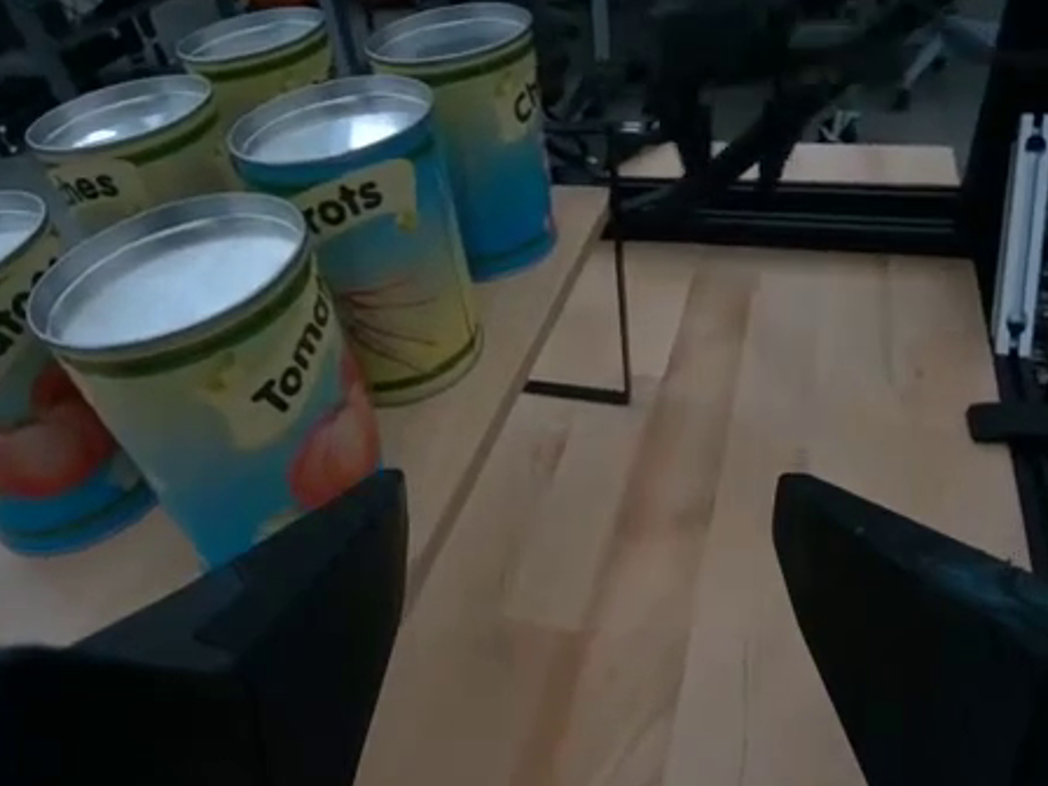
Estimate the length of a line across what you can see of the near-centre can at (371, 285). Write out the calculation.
True size ≈ 11.5 cm
Endpoints: (321, 84), (401, 401)
Apparent size = sqrt((401 - 321)^2 + (401 - 84)^2) = 327 px
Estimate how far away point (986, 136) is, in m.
0.501
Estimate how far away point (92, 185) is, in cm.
26.7
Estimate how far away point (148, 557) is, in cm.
24.1
